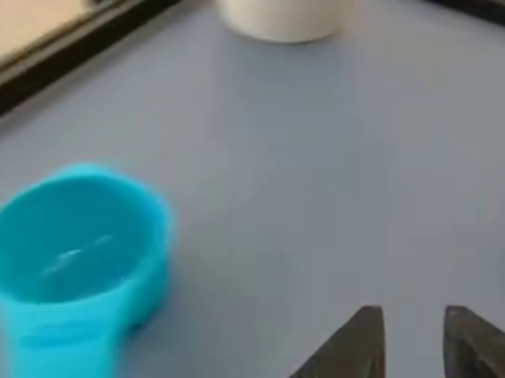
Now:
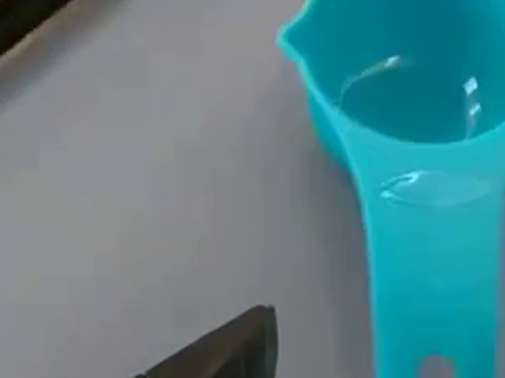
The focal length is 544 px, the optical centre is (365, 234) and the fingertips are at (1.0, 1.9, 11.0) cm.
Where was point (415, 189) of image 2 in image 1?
[45, 335]
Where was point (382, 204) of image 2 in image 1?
[19, 349]
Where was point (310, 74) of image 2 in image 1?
out of view
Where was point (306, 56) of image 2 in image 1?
out of view
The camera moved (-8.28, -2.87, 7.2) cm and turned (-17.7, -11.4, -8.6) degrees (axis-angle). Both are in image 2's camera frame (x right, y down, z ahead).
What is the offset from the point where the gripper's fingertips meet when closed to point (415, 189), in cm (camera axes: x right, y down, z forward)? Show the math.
Match in image 1: (45, 335)
Lens distortion: small
Corrected for the turn = (45, 335) rotated by (17.7, 11.4, 8.6) degrees = (178, 127)
Parallax in x = 178 - 415 = -237 px
Pixels from centre = 178 - 365 = -187 px
Depth = (focal length * move right - pixels from centre * move ahead) / parallax = (544 * (-8.28) - (-187) * 7.2) / (-237) = (-4504.32 - (-1346.4)) / (-237) = -3157.92 / (-237) = 13.3 cm
Right of the camera = (x - centre x) * depth / focal length = (415 - 365) * 13.3 / 544 = 1.2 cm
Down from the camera = (y - centre y) * depth / focal length = (189 - 234) * 13.3 / 544 = -1.1 cm
From the fingertips = (right, down, depth) - fingertips = (1.2, -1.1, 13.3) - (1.0, 1.9, 11.0) = (0.2, -3.0, 2.3) cm
If I closed now, would that point be between the fingertips? no
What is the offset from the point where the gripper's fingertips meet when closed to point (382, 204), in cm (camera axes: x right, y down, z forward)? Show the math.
Match in image 1: (19, 349)
Lens distortion: small
Corrected for the turn = (19, 349) rotated by (17.7, 11.4, 8.6) degrees = (157, 136)
Parallax in x = 157 - 382 = -225 px
Pixels from centre = 157 - 365 = -208 px
Depth = (focal length * move right - pixels from centre * move ahead) / parallax = (544 * (-8.28) - (-208) * 7.2) / (-225) = (-4504.32 - (-1497.6)) / (-225) = -3006.72 / (-225) = 13.4 cm
Right of the camera = (x - centre x) * depth / focal length = (382 - 365) * 13.4 / 544 = 0.4 cm
Down from the camera = (y - centre y) * depth / focal length = (204 - 234) * 13.4 / 544 = -0.7 cm
From the fingertips = (right, down, depth) - fingertips = (0.4, -0.7, 13.4) - (1.0, 1.9, 11.0) = (-0.6, -2.6, 2.4) cm
If I closed now, would that point be between the fingertips? no
